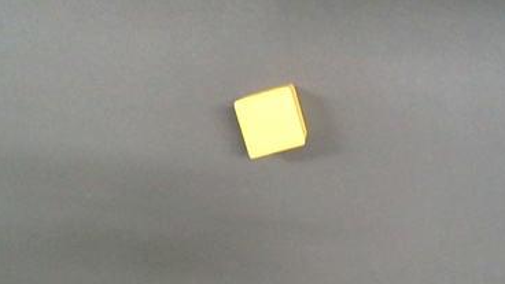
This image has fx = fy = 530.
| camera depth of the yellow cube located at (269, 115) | 440mm. |
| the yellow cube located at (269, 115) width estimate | 51mm. |
